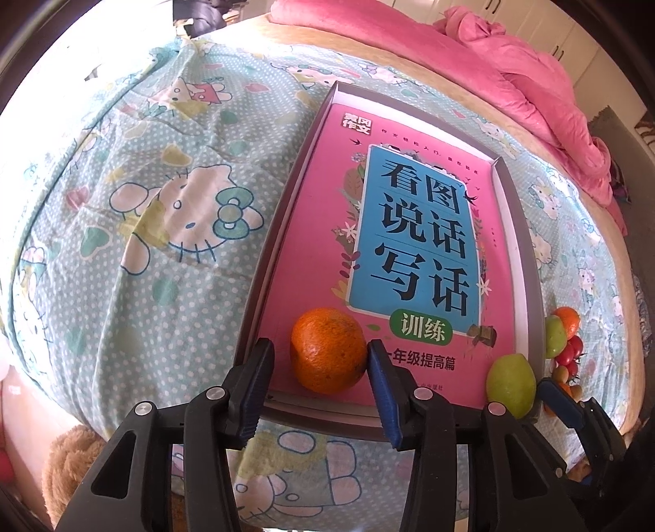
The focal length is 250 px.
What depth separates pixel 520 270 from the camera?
0.190 m

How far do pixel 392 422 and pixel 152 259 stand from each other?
0.525 feet

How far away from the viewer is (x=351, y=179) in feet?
0.636

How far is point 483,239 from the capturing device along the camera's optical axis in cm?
20.5

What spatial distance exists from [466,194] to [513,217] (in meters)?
0.061

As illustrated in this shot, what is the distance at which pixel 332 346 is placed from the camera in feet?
0.339

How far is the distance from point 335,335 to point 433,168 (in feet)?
0.700

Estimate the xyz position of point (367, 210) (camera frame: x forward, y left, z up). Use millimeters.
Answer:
(185, -34, 53)

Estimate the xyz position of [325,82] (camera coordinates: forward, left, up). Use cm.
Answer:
(25.9, -0.3, 26.1)

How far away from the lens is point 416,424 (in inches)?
2.64

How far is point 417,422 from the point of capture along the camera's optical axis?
68 mm

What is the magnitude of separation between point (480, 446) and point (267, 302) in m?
0.128

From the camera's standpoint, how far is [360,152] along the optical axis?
209 millimetres

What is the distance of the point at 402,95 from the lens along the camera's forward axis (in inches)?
11.45

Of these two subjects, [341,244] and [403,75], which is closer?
[341,244]

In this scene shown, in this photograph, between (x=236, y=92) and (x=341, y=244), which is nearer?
(x=341, y=244)

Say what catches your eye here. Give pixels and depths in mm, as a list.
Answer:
- orange [327, 349]: 103 mm
- pink book [409, 246]: 181 mm
- grey tray [282, 246]: 161 mm

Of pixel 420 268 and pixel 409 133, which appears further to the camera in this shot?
pixel 409 133
